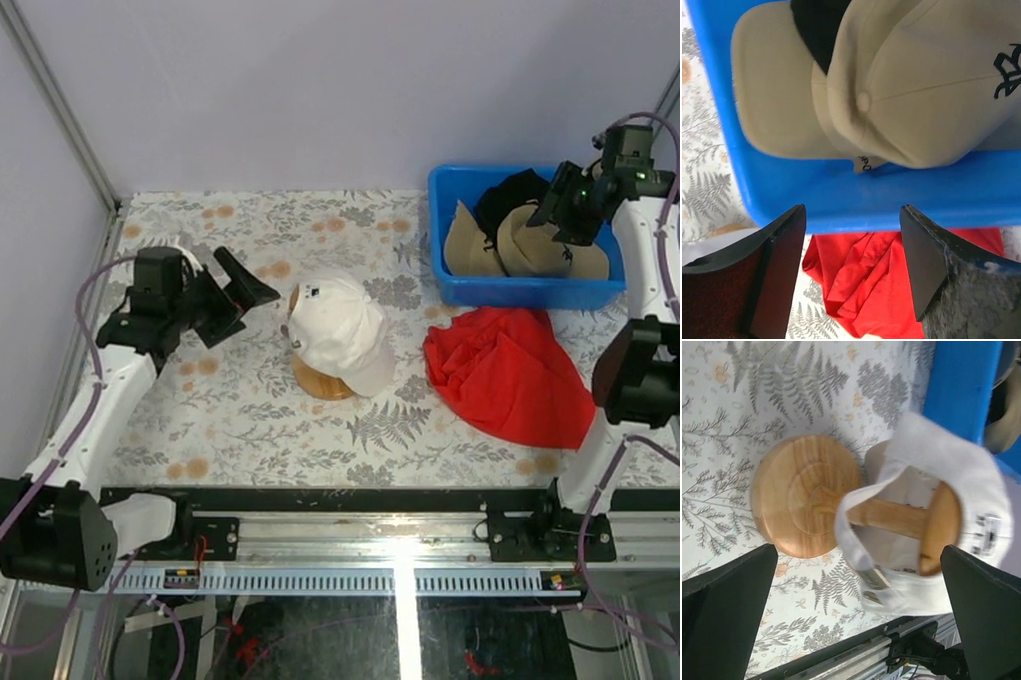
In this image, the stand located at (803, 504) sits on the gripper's left.
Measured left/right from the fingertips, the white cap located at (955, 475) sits 6.3 cm to the right.
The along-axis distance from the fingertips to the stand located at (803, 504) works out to 13.2 cm.
